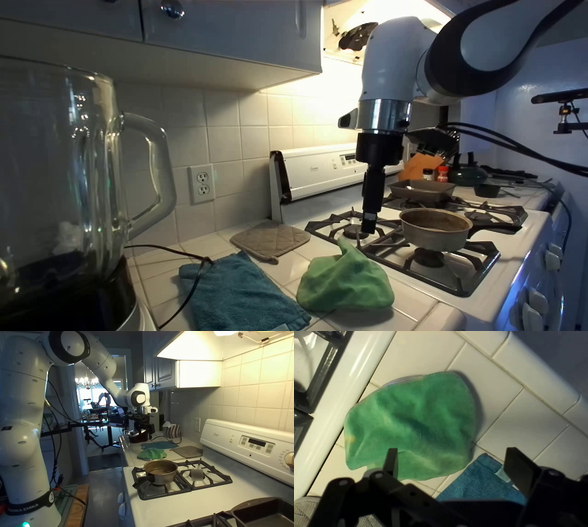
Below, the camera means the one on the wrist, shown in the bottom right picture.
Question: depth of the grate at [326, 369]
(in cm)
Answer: about 27 centimeters

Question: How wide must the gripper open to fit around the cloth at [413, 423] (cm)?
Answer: about 21 centimeters

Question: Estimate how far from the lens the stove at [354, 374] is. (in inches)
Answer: about 11 inches

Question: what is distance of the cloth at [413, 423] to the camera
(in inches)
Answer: about 10 inches

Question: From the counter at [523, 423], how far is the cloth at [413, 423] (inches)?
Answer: about 7 inches

